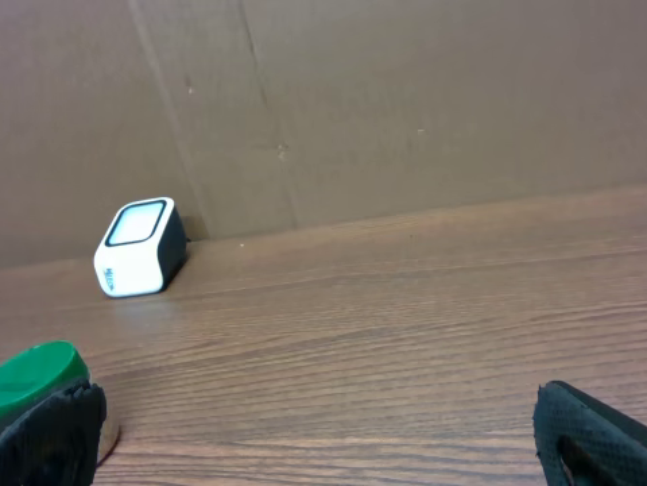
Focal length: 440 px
Input: Ignore everything else; how wide is the white barcode scanner? Measure in millimeters.
Output: roughly 121 mm
